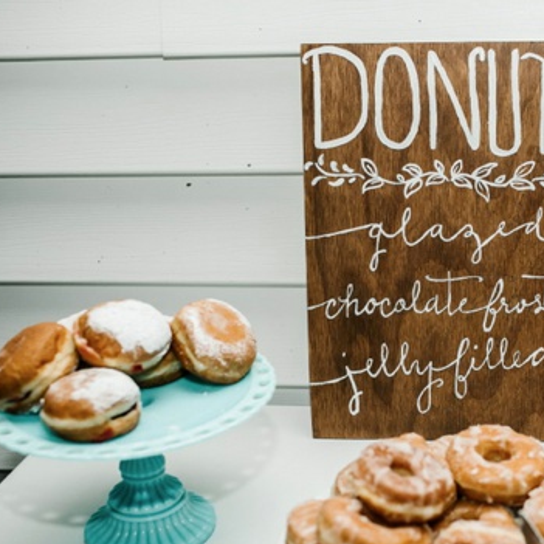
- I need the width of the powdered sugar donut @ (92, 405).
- Around 77 mm.
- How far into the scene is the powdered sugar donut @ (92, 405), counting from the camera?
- Around 1071 mm.
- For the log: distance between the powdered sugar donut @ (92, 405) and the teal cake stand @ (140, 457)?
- Around 111 mm.
